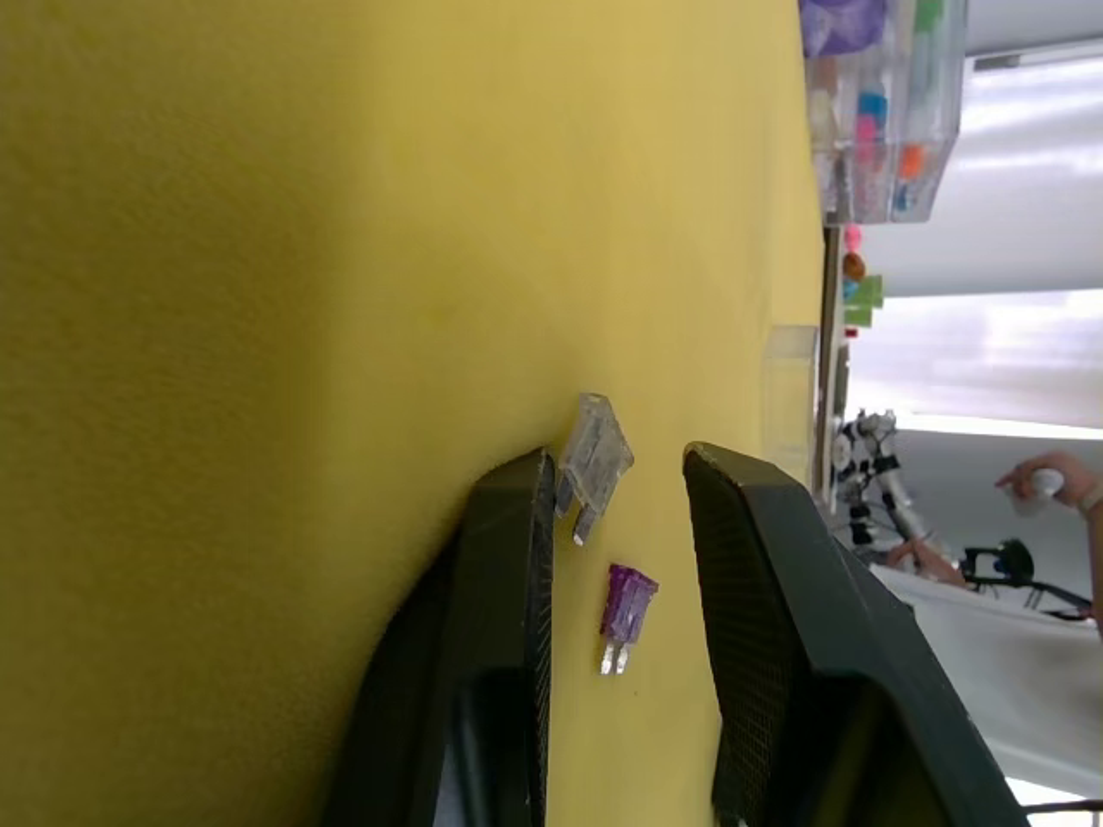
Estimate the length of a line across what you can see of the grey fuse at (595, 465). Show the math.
Actual span: about 2.2 cm
Endpoints: (573, 538), (613, 407)
Span in the image = sqrt((613 - 573)^2 + (538 - 407)^2) = 137 px
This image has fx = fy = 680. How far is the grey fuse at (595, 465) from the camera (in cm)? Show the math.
Depth = focal length * actual span / span in the image = 680 * 2.2 / 137 = 10.9 cm
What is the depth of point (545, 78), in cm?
9.3
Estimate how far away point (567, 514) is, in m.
0.10
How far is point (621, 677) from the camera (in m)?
0.13
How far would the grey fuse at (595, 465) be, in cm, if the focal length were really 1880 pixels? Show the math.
Depth = focal length * actual span / span in the image = 1880 * 2.2 / 137 = 30.2 cm
